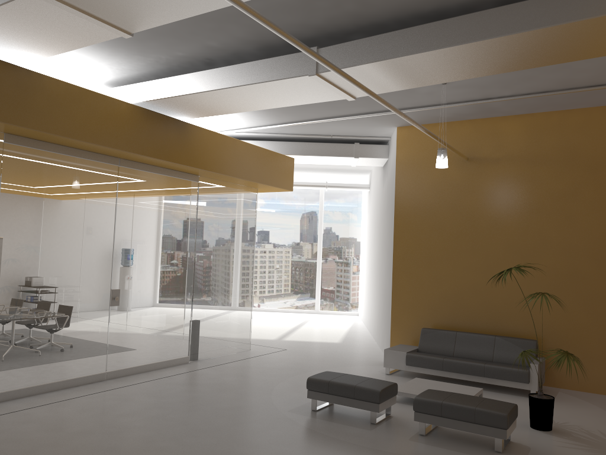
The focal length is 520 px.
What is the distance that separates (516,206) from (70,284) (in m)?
7.12

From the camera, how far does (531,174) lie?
28.9 ft

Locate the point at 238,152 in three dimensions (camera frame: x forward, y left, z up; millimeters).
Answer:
(9482, 1160, 1353)

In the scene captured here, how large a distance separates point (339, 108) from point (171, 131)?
2.87 meters

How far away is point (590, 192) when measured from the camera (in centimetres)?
833

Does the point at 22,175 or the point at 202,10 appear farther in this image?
the point at 22,175

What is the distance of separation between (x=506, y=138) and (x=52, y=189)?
7.23 m

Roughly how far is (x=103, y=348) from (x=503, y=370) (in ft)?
19.4

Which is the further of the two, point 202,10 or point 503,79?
point 503,79

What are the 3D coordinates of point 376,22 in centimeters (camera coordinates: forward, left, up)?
(572, -80, 224)

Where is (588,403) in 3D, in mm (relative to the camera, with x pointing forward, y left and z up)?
(7513, -4088, -2512)

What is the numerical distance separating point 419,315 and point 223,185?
14.3 ft

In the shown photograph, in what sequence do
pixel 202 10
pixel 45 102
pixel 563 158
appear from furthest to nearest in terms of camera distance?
1. pixel 563 158
2. pixel 45 102
3. pixel 202 10

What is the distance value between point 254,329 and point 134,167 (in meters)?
6.75

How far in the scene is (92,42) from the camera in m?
5.60

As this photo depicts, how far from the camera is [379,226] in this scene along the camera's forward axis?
12649mm

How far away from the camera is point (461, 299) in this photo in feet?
30.4

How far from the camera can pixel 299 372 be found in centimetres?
875

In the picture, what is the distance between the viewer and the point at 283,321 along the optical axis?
15.6 metres

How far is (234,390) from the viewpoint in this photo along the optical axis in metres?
7.43

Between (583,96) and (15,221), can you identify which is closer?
(15,221)

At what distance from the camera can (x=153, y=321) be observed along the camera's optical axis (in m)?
8.46

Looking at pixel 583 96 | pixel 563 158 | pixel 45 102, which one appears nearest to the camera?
pixel 45 102
